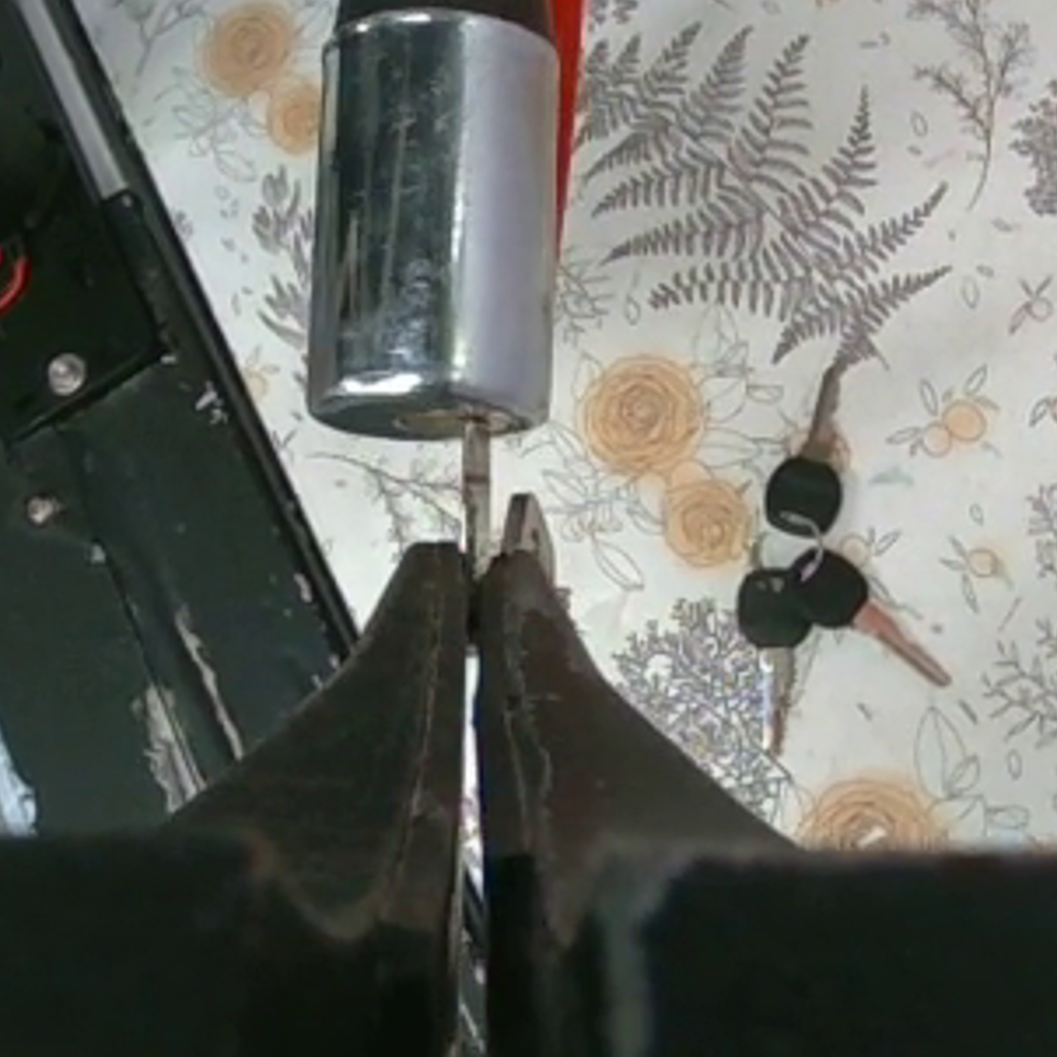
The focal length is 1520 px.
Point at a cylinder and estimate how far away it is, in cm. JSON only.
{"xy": [435, 148], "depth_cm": 14.9}
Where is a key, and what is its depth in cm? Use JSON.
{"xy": [806, 481], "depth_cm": 45.7}
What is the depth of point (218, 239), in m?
0.553
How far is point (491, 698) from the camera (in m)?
0.106
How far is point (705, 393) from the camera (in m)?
0.480
